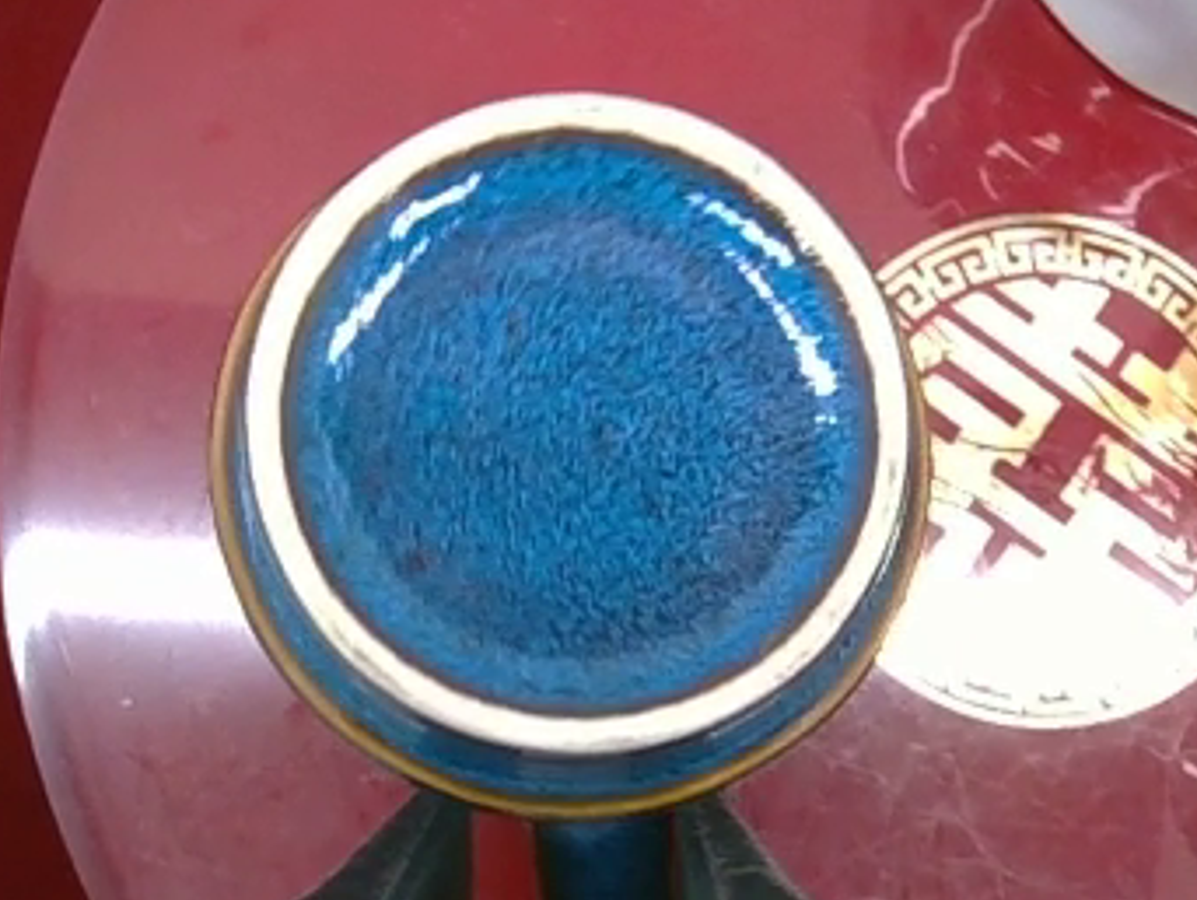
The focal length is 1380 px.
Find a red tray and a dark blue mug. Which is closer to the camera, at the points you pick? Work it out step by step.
Red tray: at (194, 5), depth ≈ 17.9 cm
Dark blue mug: at (568, 467), depth ≈ 10.4 cm
Depths: 10.4 < 17.9
Closer: dark blue mug
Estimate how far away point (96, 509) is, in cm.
17.8
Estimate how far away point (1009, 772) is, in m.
0.19
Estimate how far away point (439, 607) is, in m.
0.10
